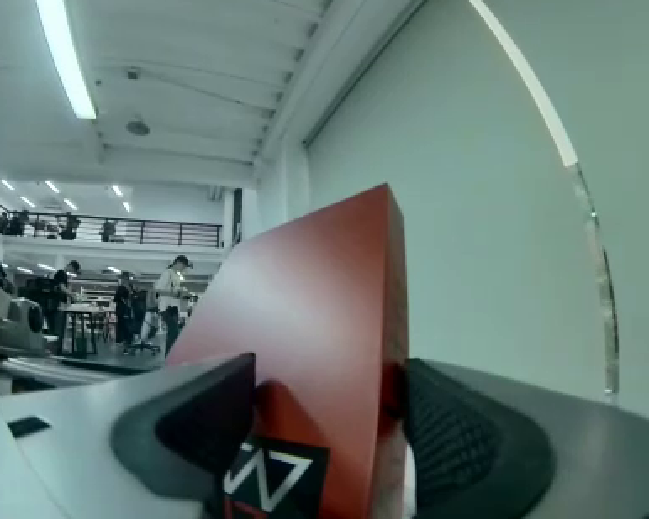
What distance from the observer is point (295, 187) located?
6.894 feet

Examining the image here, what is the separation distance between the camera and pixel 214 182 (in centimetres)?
284.8

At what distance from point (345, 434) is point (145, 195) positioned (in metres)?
6.980

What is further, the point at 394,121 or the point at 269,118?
the point at 269,118

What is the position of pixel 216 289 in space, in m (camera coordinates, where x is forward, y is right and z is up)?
(0.159, -0.071, -0.021)

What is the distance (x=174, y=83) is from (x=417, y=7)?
187.9cm

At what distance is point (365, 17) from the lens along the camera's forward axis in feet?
3.471

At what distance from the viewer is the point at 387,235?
0.117 m

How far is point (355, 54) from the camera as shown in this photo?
130.0 centimetres

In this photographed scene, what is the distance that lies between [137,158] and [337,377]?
337.7 centimetres

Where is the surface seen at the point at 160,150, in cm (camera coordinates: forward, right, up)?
(247.4, -191.5, 122.5)

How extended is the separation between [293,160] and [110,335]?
533.8cm

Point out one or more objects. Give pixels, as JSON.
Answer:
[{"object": "black corner logo", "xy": [268, 501]}]

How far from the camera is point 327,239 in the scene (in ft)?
0.437

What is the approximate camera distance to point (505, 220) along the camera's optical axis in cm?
69.3

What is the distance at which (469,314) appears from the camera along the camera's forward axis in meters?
0.815

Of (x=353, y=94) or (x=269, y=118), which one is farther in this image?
(x=269, y=118)
